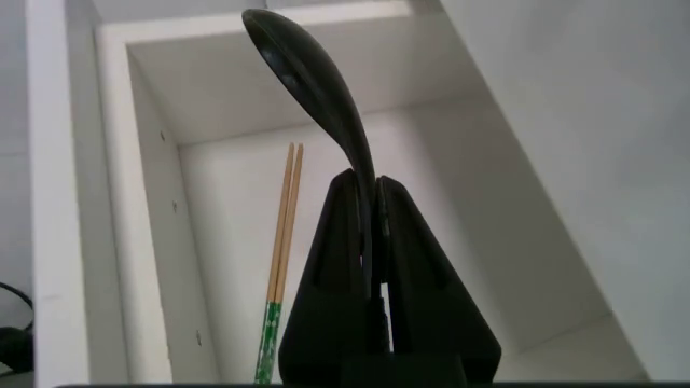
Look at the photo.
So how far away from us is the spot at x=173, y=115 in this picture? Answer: Roughly 31.1 centimetres
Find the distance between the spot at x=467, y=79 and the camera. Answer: Roughly 39.0 centimetres
